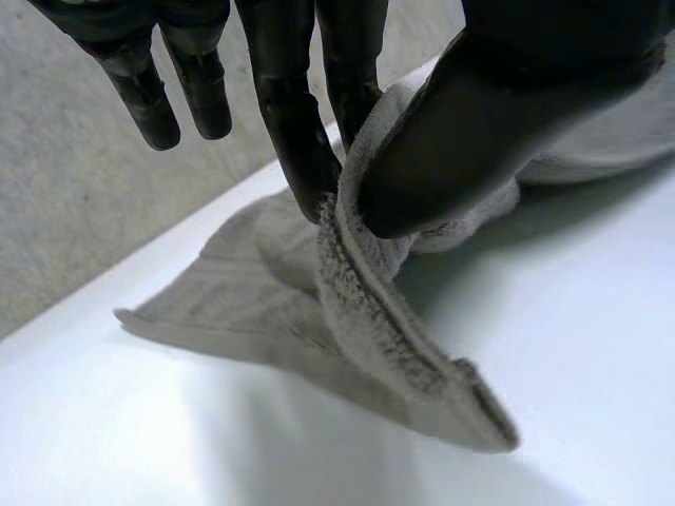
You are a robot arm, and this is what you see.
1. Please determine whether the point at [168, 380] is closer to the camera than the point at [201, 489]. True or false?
False
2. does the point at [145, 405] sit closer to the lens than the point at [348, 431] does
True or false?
False
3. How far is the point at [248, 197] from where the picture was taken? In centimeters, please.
60.0 cm
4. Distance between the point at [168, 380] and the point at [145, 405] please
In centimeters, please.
2.1 cm
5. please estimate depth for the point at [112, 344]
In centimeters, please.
36.9 cm
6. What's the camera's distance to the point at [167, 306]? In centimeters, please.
37.9 cm
